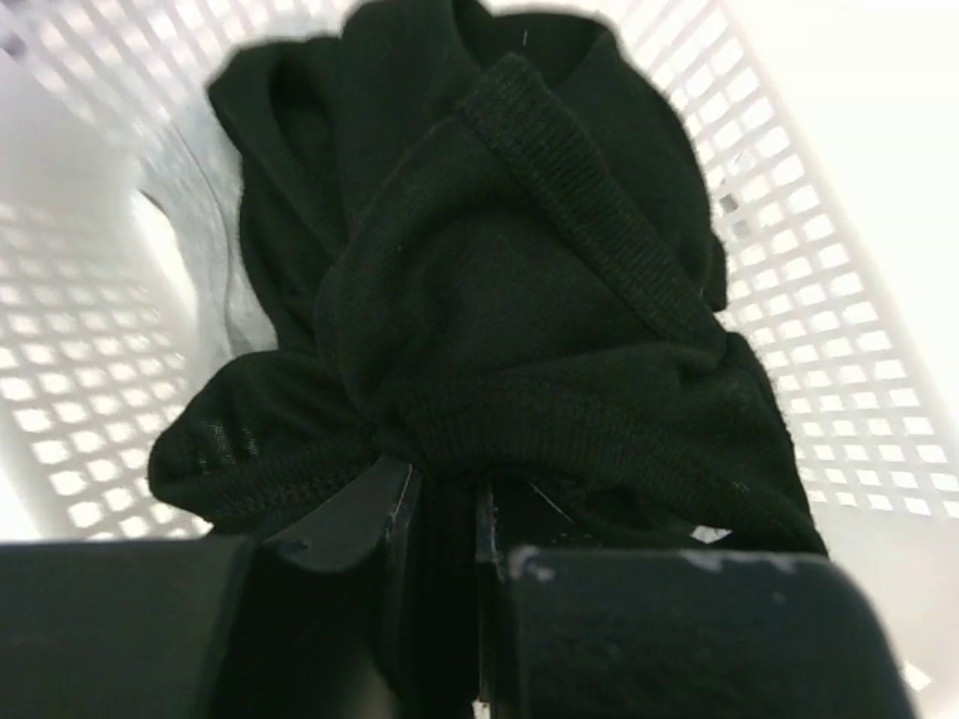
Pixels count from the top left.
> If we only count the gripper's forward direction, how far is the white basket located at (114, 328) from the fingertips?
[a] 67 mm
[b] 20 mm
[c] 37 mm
[a] 67 mm
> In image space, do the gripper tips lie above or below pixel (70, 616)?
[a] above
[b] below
[a] above
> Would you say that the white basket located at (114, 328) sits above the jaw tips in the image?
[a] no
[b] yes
[b] yes
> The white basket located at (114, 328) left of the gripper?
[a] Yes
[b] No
[a] Yes
